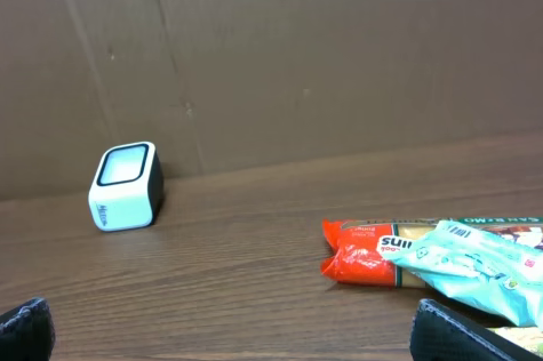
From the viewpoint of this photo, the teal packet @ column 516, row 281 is 0.244 metres away.
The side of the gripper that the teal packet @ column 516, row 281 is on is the right.
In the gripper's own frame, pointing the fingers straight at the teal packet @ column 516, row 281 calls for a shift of 0.190 metres to the right and 0.090 metres down.
